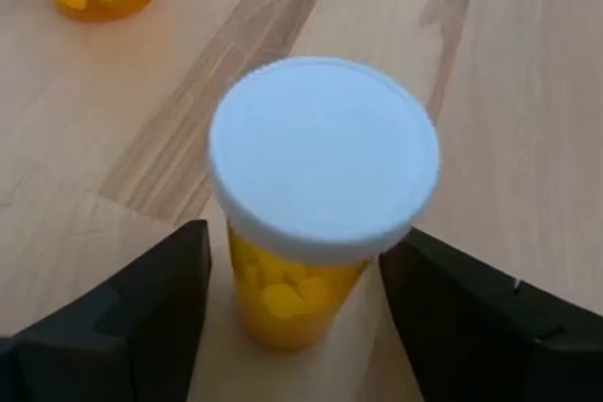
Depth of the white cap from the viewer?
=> 0.054 metres.
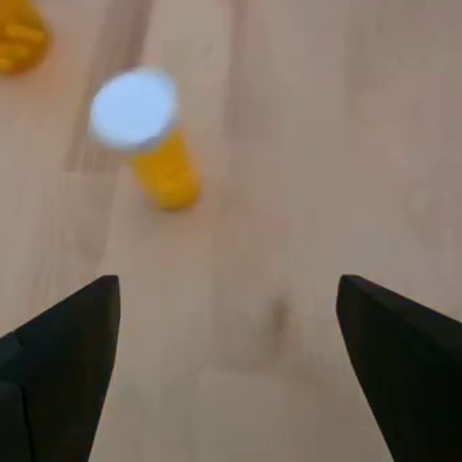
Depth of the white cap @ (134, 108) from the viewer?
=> 0.133 metres.
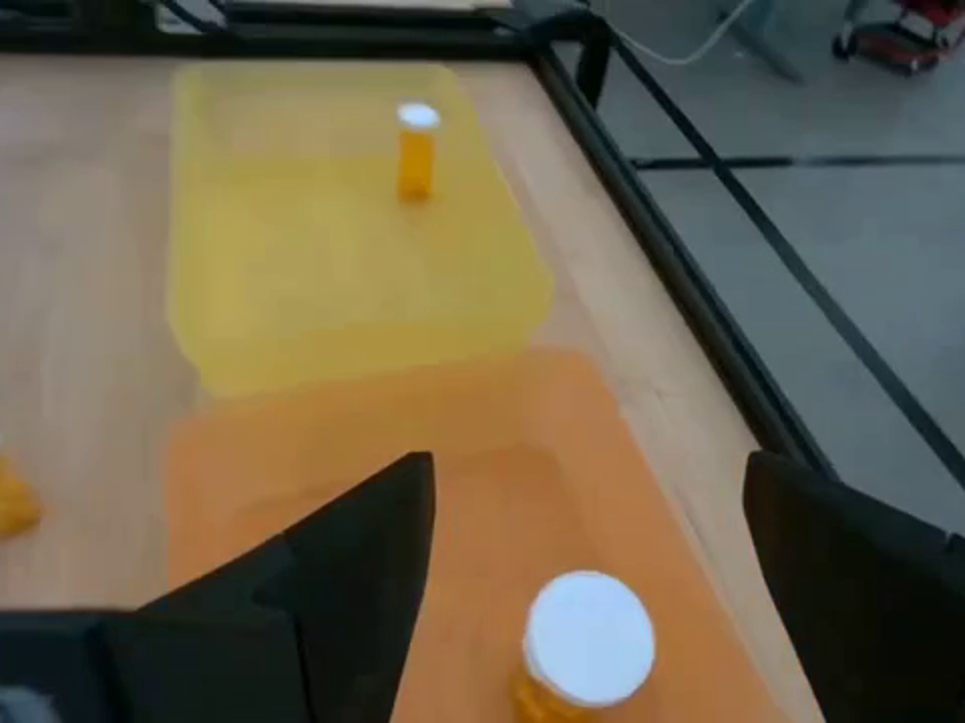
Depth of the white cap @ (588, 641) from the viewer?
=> 0.221 metres.
